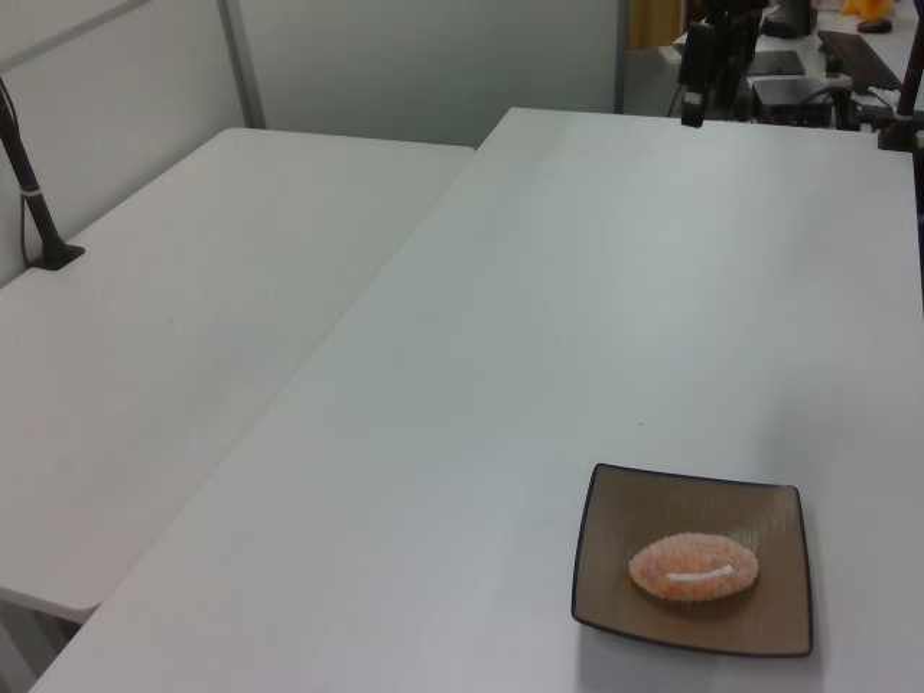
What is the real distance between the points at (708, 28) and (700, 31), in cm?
0.7
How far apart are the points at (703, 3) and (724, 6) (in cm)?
2.2
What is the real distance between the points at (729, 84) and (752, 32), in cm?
5.7
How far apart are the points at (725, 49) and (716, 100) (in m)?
0.10
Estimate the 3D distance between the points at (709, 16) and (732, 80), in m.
0.11
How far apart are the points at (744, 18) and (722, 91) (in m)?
0.09
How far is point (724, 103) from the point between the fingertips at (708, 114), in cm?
4.3
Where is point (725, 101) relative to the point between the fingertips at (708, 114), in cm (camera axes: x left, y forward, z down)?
-2.7, 2.7, -2.2
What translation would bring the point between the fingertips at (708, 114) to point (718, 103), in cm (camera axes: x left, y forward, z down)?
-2.0, 3.2, -2.1
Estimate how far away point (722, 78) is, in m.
0.97
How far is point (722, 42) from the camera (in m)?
0.88
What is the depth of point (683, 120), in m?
0.92
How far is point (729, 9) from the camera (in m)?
0.86
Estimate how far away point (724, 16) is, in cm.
86.7
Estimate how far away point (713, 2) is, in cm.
86.6
